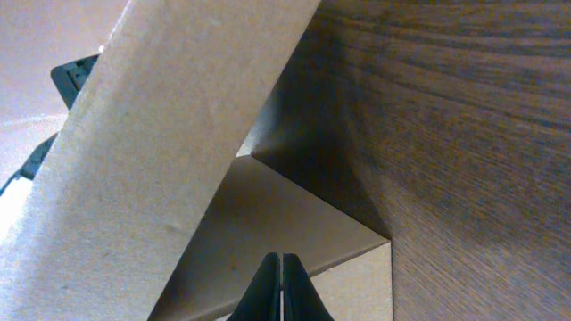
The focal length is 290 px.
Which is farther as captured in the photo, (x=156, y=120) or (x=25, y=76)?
(x=25, y=76)

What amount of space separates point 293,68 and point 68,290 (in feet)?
0.46

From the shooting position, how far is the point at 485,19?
70 millimetres

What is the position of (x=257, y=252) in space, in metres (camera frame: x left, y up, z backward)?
(0.011, -0.040, -0.125)

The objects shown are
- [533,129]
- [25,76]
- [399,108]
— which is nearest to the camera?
[533,129]

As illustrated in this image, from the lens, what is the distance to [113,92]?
2.59 inches

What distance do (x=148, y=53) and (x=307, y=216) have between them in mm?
113

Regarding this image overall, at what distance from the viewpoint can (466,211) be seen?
87 mm

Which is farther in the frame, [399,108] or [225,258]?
[225,258]

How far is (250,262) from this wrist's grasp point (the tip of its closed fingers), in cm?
2.9

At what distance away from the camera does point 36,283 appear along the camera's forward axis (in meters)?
0.07

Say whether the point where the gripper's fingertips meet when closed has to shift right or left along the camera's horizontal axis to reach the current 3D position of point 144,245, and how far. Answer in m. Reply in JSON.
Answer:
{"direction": "left", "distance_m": 0.038}

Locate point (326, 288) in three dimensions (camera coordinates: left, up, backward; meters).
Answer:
(-0.017, -0.050, -0.112)

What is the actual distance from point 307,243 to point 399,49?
0.09 metres

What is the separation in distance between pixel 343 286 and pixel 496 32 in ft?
0.32

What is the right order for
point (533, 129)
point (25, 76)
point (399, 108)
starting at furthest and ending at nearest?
point (25, 76) > point (399, 108) > point (533, 129)

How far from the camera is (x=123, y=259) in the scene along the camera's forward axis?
0.08 m

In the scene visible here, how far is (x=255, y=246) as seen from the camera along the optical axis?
0.13 meters

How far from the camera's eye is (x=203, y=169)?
79 millimetres

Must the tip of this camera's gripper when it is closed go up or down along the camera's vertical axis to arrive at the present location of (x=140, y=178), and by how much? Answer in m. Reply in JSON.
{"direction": "up", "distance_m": 0.030}

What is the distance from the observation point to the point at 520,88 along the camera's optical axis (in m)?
0.07

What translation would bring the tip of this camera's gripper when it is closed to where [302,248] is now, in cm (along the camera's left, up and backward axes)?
(-0.8, -0.4, -3.0)

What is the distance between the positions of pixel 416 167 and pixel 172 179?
0.08m

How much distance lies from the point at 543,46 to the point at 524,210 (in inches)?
1.53

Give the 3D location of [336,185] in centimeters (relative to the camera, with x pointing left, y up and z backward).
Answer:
(-2.8, -1.4, -15.3)

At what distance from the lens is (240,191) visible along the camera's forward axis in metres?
0.20

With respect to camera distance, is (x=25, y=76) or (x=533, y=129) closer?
(x=533, y=129)
